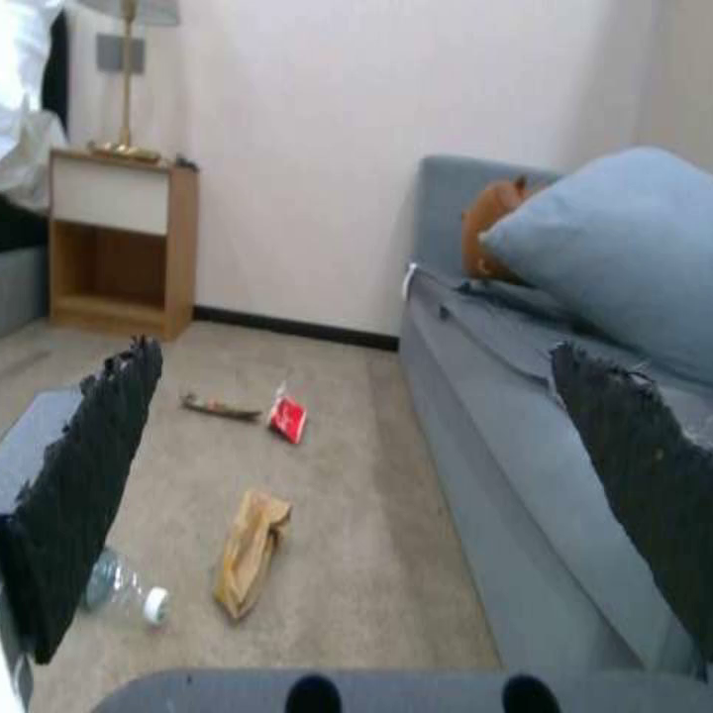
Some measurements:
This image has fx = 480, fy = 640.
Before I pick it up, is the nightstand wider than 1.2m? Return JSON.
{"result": false}
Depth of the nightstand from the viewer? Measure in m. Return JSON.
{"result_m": 1.54}
